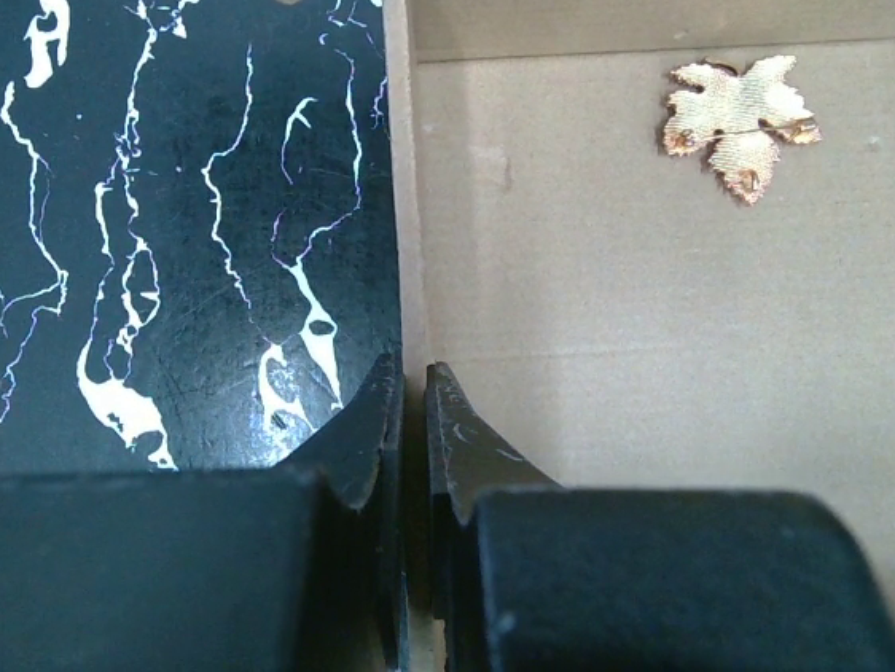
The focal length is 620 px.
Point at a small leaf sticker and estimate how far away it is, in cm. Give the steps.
Pixel: (739, 113)
Edges: (664, 139), (816, 125)
Span in the image = √((816 − 664)² + (139 − 125)²) = 153 px
True span ≈ 4.7 cm
Distance = focal length × true span / span in the image = 620 × 4.7 / 153 = 19.0 cm
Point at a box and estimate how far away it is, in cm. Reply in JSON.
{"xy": [652, 330], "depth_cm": 18.6}
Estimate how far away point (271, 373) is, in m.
0.184
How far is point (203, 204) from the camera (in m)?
0.189
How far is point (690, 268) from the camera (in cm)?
18.6
